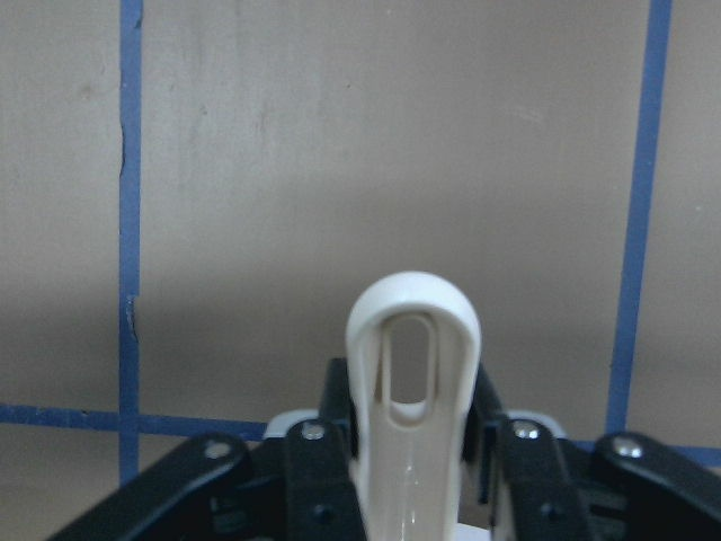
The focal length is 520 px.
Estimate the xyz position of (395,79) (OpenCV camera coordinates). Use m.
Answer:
(0.015, -0.090, 0.249)

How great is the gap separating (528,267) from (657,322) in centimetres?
6.9

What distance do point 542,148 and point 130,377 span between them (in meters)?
0.232

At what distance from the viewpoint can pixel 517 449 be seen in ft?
0.328

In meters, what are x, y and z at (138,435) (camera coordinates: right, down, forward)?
(-0.115, 0.084, 0.263)

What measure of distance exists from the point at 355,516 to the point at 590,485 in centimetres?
5.4

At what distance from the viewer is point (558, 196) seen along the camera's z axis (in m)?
0.250

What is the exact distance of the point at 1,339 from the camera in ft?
0.858

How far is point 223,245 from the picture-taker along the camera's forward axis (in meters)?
0.256

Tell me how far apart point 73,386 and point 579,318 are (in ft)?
0.832

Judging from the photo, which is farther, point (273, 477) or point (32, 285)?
point (32, 285)

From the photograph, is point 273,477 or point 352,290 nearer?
point 273,477

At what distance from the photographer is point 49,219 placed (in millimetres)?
258

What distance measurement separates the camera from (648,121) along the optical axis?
24.7cm

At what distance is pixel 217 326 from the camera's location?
0.847ft

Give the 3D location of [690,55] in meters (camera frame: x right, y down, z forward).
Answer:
(0.153, -0.100, 0.244)

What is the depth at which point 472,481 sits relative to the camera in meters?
0.133

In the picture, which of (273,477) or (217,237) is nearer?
(273,477)

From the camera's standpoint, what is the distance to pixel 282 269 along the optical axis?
0.839ft

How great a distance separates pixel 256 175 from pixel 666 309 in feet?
0.688

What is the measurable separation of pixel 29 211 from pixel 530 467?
0.264 m
